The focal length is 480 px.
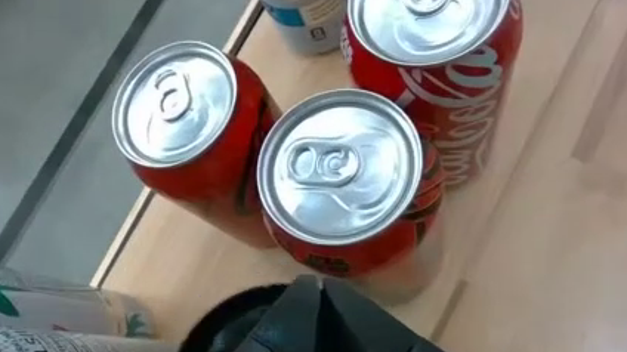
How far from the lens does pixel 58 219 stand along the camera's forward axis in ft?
4.65

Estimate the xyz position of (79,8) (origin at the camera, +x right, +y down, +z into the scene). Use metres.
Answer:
(-0.848, -0.605, 1.708)

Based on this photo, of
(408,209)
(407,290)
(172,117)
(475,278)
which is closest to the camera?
(408,209)

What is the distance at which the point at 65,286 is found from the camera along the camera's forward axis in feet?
0.75

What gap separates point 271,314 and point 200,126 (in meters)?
0.11

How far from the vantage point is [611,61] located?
314 mm

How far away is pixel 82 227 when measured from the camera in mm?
1384

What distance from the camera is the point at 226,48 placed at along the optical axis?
360mm

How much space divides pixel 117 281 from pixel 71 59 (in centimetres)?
158.6

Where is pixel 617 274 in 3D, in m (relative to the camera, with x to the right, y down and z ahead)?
(0.167, 0.055, 0.272)

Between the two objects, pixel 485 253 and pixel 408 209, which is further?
pixel 485 253

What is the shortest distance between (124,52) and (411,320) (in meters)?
1.57

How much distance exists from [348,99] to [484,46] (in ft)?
0.15

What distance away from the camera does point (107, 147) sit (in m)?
1.46

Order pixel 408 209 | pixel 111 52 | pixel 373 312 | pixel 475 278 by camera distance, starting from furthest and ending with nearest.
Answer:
pixel 111 52 > pixel 475 278 > pixel 408 209 > pixel 373 312

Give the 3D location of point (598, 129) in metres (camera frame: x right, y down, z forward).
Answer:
(0.170, -0.027, 0.302)

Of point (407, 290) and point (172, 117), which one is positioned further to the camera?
point (407, 290)

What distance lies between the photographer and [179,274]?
290 millimetres

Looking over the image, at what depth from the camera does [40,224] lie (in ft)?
4.69

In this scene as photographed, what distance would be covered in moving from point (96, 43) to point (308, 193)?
67.35 inches

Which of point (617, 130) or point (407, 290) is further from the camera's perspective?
point (617, 130)

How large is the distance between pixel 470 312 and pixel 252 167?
0.17m

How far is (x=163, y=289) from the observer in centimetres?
28.9
